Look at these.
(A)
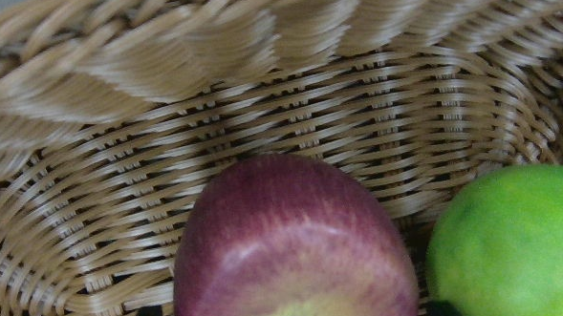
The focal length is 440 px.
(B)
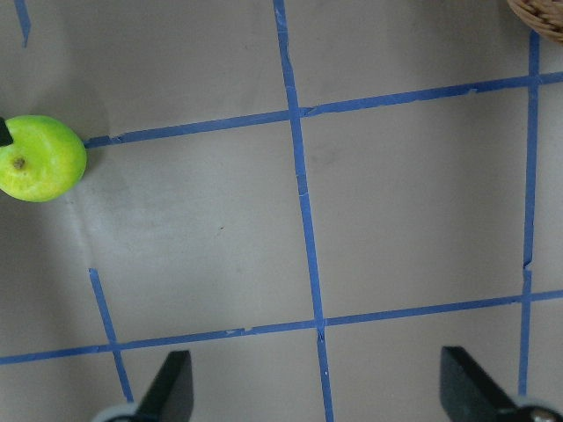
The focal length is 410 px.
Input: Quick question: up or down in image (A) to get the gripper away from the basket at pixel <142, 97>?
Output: down
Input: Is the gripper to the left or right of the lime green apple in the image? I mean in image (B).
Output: right
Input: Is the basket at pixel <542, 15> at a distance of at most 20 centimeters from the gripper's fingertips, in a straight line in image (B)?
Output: no
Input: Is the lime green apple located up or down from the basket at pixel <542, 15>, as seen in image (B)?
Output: down
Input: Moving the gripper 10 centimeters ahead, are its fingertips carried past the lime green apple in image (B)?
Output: no
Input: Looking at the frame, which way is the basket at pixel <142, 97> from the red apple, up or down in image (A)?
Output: up
